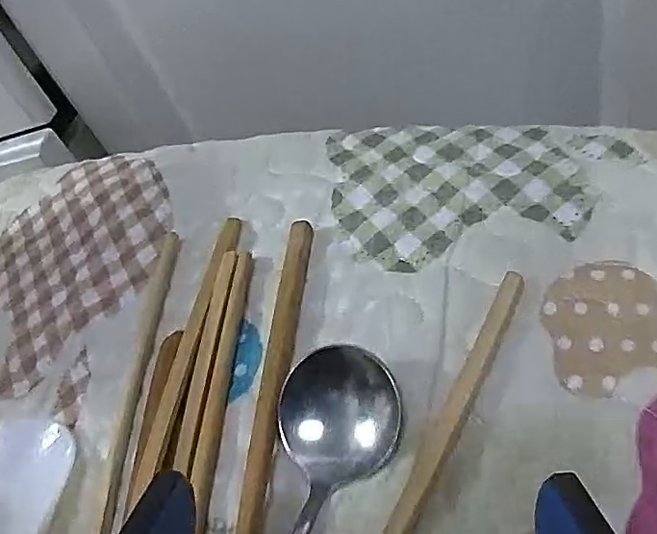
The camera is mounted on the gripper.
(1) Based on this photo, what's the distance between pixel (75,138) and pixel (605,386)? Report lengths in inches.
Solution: 16.1 inches.
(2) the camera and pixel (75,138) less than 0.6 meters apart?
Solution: Yes.
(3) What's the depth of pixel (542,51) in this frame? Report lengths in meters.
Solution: 0.303 meters.
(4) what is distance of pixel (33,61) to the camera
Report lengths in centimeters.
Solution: 38.0 centimeters.
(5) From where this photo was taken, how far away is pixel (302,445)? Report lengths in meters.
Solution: 0.172 meters.
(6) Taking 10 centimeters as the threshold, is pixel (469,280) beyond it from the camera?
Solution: Yes.
